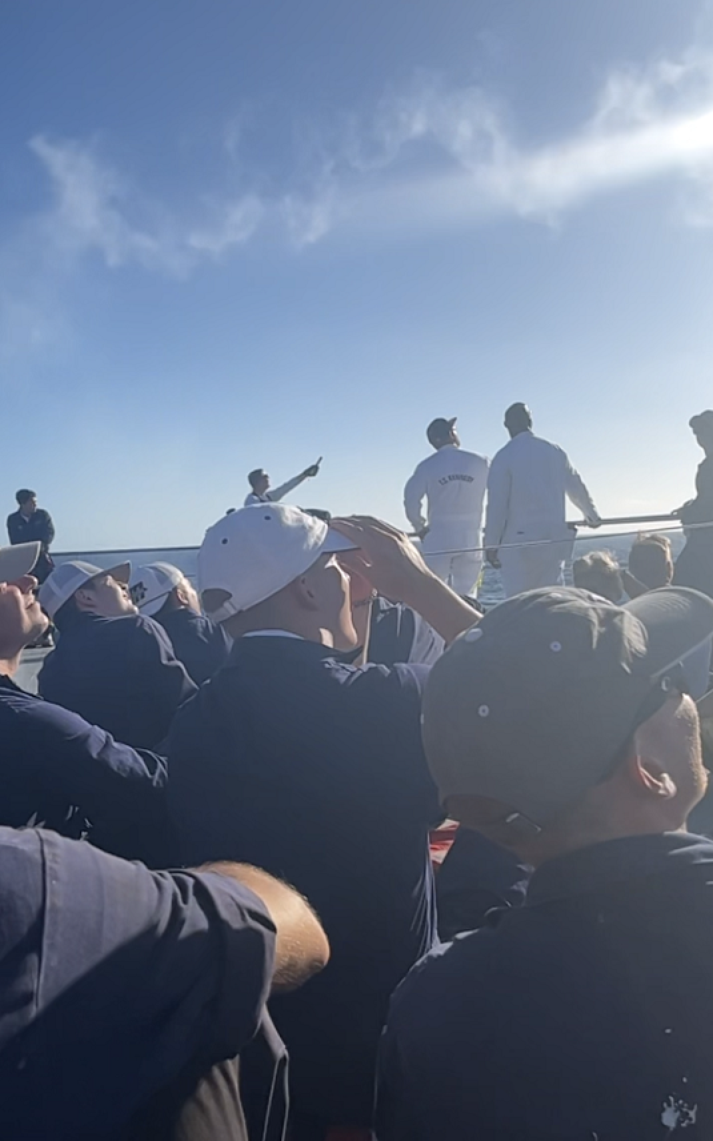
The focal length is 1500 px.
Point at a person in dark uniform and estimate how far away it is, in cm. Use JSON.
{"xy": [109, 656], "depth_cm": 397.0}
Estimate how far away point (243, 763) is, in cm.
282.6
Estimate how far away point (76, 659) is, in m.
3.977
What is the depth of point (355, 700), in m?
2.810
